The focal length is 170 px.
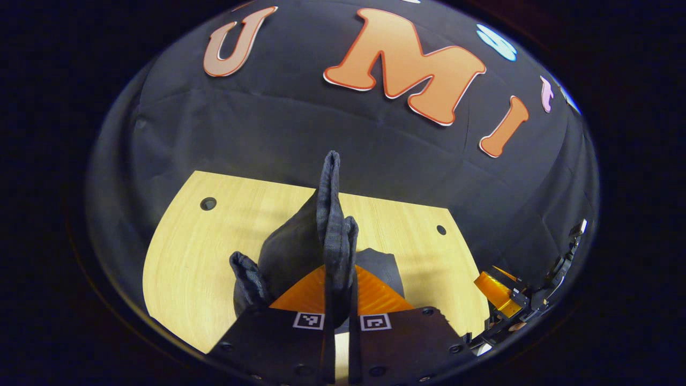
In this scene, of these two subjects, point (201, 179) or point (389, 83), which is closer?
point (389, 83)

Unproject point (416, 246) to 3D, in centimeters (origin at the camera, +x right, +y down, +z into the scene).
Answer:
(26.6, 20.0, 56.1)

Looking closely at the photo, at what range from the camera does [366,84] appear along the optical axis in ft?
1.059

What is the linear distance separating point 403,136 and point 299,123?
298 mm

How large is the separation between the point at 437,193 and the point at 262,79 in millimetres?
802

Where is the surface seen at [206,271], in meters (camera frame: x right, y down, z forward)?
(-0.334, 0.205, 0.282)

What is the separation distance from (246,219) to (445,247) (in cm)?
73.9

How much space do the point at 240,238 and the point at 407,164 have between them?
1.884 ft

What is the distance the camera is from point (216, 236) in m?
0.368

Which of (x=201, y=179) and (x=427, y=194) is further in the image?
(x=427, y=194)

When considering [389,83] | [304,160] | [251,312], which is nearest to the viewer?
[251,312]

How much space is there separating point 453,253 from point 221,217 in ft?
2.830

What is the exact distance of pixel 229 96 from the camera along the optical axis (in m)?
0.328

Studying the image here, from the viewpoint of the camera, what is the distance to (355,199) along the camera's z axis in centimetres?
65.9

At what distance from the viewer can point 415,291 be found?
408mm

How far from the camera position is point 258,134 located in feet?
1.465

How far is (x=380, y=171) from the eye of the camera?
576mm

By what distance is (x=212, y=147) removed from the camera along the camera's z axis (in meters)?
0.467

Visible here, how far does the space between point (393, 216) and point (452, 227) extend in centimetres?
34.6

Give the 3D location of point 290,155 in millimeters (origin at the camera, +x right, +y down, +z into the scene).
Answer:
(-169, -152, 516)

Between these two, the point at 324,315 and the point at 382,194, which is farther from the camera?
the point at 382,194

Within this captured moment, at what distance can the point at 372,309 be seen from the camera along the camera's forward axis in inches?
3.05

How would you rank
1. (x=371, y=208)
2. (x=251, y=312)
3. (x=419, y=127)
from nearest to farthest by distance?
(x=251, y=312)
(x=419, y=127)
(x=371, y=208)
